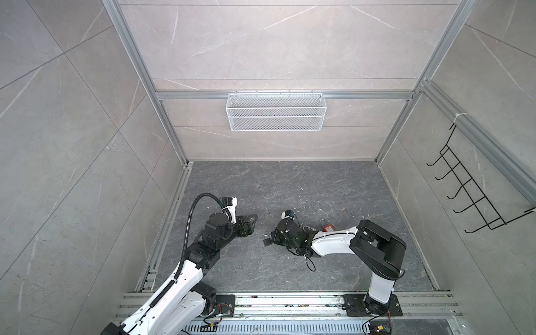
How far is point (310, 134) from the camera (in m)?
1.12
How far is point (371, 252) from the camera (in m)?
0.48
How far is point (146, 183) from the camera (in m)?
0.91
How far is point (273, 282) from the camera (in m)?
0.81
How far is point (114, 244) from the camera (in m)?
0.73
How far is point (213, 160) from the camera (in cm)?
123.5
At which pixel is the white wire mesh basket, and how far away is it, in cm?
(246, 115), 102.3 cm
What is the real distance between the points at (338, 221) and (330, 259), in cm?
18.9
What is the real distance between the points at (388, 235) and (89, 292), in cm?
89.4
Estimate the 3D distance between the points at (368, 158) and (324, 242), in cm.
85.3
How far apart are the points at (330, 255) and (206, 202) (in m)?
0.65
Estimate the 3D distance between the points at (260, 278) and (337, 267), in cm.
32.2
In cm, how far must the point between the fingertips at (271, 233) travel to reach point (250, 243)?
10.1
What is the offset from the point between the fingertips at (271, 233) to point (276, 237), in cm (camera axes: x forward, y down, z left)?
-10.3, -1.4, -2.1
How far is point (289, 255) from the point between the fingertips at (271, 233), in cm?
11.9
